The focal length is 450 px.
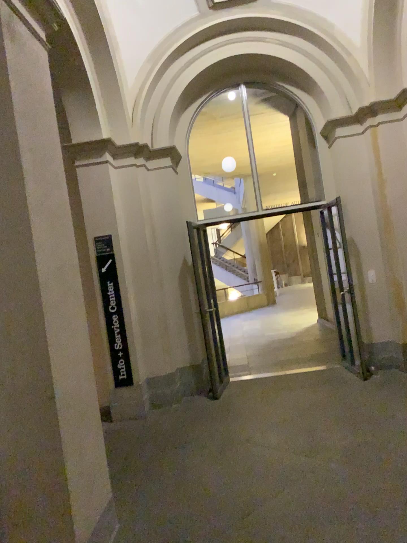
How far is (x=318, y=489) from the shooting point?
9.43 feet

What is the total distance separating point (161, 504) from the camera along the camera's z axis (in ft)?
9.70

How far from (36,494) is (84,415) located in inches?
15.6

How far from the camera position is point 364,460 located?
10.5ft

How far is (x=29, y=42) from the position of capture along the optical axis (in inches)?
92.0

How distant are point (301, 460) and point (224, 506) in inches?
30.7

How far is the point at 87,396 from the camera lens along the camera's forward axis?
2303 mm

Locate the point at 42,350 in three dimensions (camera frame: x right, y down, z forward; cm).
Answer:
(-71, 37, 200)

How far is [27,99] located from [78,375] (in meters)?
1.40

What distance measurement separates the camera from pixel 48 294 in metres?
2.07

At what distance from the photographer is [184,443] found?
13.1 feet

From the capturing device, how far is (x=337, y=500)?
2721 mm

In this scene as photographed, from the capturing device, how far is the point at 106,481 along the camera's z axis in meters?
2.46

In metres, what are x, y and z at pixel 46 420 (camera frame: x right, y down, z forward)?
(-0.69, 0.69, 2.01)

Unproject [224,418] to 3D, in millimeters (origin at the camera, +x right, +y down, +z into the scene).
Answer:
(224, 1538, 4551)

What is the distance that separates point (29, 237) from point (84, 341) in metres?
0.73
